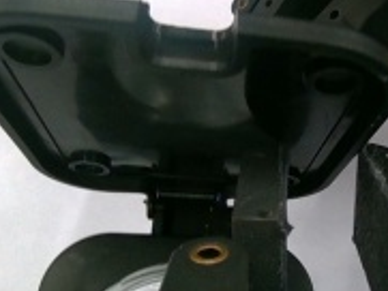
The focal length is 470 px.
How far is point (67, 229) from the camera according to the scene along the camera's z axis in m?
0.22

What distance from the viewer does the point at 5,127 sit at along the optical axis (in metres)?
0.09

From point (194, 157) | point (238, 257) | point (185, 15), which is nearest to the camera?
point (238, 257)

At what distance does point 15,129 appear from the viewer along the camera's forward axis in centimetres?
8.8

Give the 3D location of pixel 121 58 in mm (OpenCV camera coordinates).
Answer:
(-10, -13, 72)

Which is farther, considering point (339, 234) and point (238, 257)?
point (339, 234)

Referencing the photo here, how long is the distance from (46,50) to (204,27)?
0.783 feet

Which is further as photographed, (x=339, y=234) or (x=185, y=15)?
(x=185, y=15)

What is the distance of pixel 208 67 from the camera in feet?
0.24

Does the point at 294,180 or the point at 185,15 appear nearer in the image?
the point at 294,180

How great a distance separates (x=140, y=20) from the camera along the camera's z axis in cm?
6.7

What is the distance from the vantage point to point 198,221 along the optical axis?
0.398 feet

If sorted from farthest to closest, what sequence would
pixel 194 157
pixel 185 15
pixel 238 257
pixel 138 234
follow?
pixel 185 15
pixel 138 234
pixel 194 157
pixel 238 257

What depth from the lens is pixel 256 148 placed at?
0.310 ft

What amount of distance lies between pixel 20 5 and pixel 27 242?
0.564ft

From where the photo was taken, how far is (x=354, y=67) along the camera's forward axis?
0.231ft

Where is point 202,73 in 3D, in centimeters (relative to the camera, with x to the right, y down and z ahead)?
(0.2, -1.1, 7.3)

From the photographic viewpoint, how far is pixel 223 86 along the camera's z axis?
0.252 feet

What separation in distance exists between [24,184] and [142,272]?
0.14 meters

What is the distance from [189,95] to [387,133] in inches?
8.05

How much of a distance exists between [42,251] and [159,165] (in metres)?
0.14

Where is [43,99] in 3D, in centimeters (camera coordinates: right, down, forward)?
(-2.4, -0.7, 8.2)
